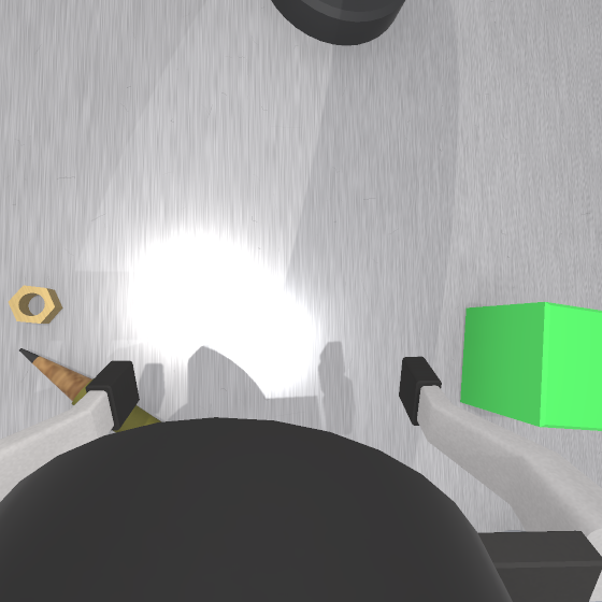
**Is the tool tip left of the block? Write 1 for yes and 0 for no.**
1

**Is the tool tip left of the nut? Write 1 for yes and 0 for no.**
0

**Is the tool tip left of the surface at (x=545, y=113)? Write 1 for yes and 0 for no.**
1

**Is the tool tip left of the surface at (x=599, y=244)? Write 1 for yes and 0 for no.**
1

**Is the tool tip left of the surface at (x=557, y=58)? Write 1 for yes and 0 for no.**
1

